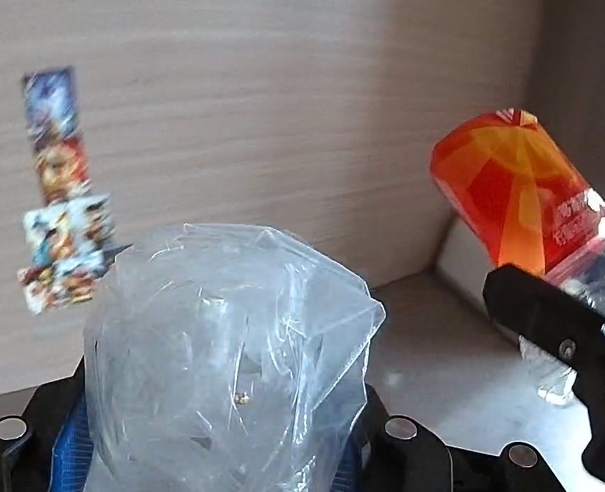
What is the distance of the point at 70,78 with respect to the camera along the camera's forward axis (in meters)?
0.195

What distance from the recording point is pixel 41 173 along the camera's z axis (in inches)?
8.38

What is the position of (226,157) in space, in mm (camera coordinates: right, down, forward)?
(-49, -58, 282)

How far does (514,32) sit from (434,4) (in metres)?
0.150

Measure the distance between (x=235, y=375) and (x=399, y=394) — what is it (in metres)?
0.318

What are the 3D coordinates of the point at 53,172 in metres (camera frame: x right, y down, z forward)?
(-0.140, -0.043, 0.217)

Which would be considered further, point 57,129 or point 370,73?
point 370,73

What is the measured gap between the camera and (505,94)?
1.430 ft

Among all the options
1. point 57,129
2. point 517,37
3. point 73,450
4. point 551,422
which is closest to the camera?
point 73,450

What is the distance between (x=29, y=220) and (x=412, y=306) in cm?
39.2

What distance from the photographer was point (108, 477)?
79 millimetres

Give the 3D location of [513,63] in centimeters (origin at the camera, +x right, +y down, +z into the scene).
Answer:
(24.9, -19.7, 42.1)

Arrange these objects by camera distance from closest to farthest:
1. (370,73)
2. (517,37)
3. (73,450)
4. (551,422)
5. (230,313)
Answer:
(73,450) → (230,313) → (370,73) → (551,422) → (517,37)

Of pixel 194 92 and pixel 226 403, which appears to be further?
pixel 194 92

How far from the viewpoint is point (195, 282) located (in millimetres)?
99

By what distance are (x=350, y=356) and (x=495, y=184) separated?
0.289 feet

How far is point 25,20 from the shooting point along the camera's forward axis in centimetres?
16.4

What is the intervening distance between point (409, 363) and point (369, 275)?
0.102m

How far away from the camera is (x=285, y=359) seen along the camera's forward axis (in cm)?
9.4

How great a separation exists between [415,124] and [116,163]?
0.258 meters

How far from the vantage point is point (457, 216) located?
1.622ft

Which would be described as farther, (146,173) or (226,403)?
(146,173)

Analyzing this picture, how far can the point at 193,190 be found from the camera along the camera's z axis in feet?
0.920
